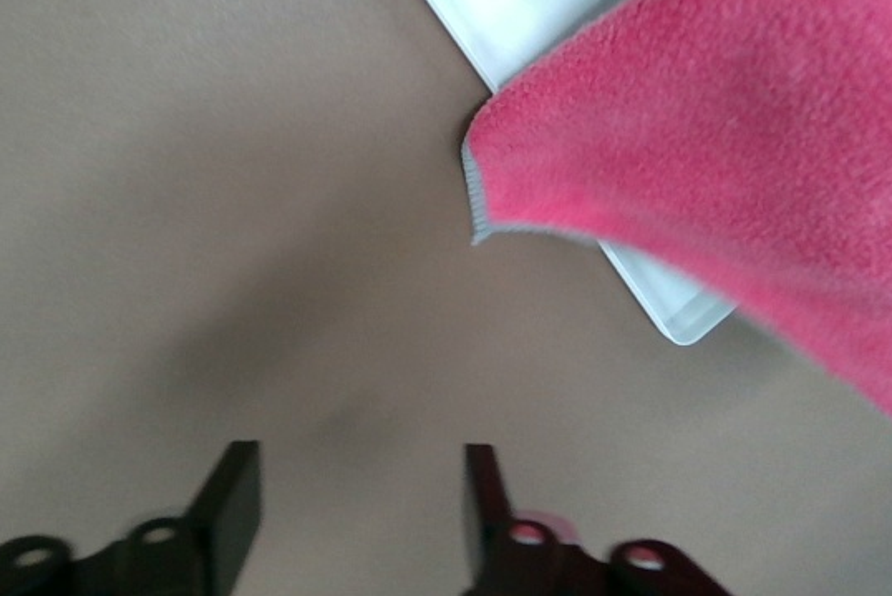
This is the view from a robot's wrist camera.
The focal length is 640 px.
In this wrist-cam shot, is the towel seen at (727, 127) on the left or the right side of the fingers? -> right
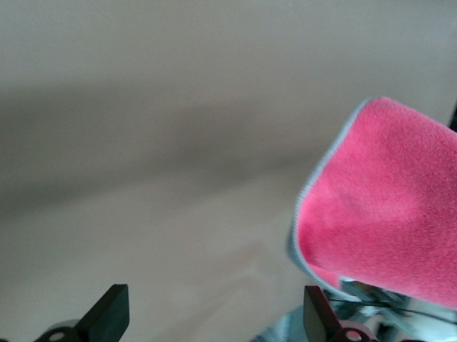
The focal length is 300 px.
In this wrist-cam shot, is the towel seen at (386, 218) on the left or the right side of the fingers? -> right
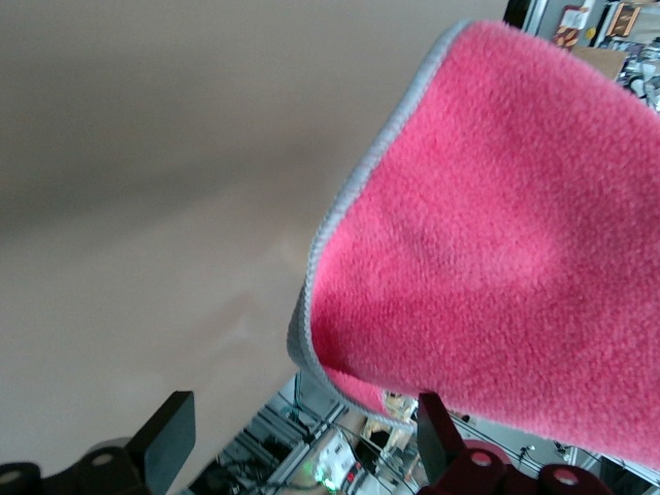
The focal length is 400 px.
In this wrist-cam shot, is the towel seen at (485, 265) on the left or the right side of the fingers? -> right
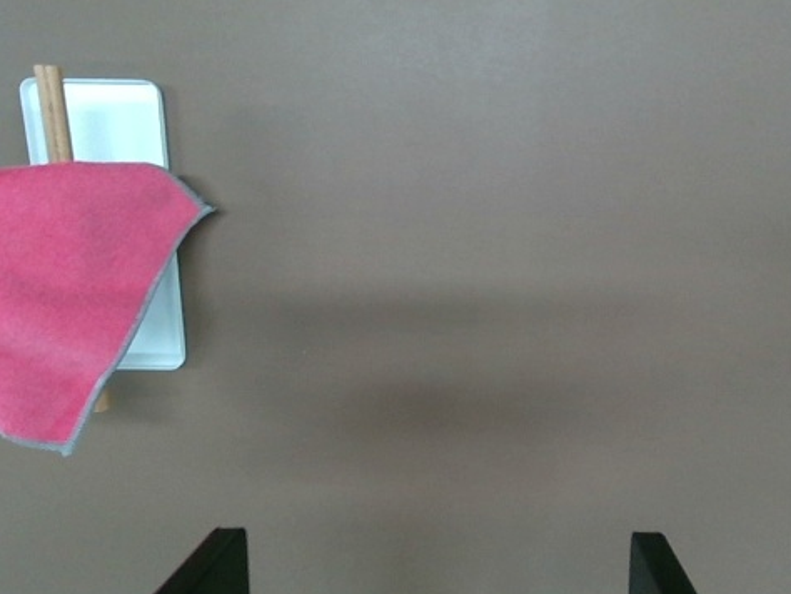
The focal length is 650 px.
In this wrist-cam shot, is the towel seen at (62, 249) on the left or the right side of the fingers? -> left
